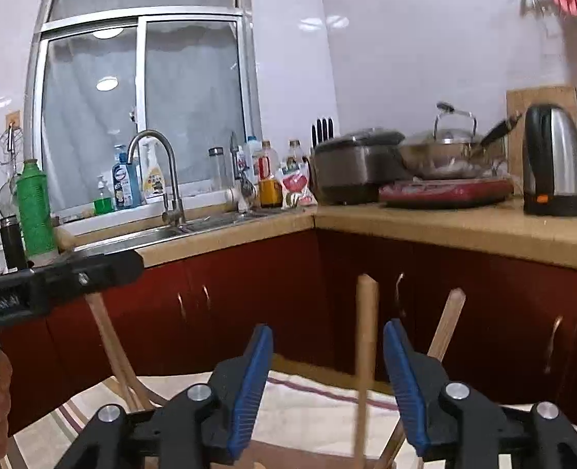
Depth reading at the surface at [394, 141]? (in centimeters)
The surface at [394, 141] sits 94.8 cm from the camera.

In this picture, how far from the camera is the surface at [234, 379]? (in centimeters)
The estimated depth of the surface at [234, 379] from the camera is 8.4 cm.

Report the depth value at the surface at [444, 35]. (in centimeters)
The photo places the surface at [444, 35] at a depth of 92.0 cm.

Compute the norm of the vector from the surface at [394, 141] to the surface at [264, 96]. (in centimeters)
In the real scene, the surface at [394, 141] and the surface at [264, 96] are separated by 73.5 cm, point to point.

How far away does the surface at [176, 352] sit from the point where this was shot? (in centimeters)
From where the picture was taken, the surface at [176, 352] is about 73.2 cm away.

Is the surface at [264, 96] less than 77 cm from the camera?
No.

